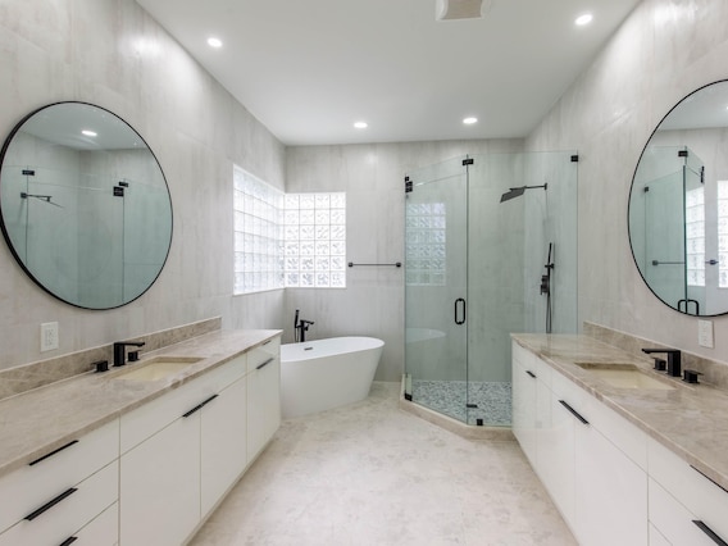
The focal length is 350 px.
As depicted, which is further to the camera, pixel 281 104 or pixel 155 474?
pixel 281 104

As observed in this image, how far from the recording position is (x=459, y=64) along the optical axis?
2.50m

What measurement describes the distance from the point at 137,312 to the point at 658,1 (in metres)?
3.17

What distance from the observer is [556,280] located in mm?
2986

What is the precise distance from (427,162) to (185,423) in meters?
3.58

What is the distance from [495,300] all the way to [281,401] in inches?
88.5

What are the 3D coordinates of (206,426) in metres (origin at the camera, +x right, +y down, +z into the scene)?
(-0.78, 0.76, 1.75)

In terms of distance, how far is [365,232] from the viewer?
166 inches

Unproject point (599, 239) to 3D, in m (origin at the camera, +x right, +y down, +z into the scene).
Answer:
(1.60, -0.23, 2.35)

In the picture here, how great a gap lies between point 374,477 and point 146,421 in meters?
1.49

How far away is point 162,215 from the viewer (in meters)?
2.14

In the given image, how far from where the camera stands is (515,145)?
397 cm

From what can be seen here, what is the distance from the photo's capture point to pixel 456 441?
8.88 feet

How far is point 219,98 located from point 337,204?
1819mm

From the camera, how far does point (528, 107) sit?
3.16 metres

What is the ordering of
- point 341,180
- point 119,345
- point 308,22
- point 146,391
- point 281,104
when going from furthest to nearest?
point 341,180
point 281,104
point 308,22
point 119,345
point 146,391

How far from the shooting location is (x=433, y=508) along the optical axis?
1.96 meters

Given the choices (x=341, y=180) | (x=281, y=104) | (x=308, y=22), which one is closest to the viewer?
(x=308, y=22)

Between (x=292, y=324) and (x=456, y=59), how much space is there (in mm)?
3193

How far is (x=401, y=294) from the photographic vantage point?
4151 mm

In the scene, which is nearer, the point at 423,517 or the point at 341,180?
the point at 423,517

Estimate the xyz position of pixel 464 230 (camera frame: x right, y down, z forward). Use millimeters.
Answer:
(994, -422, 3414)

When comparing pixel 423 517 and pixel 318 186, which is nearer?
pixel 423 517
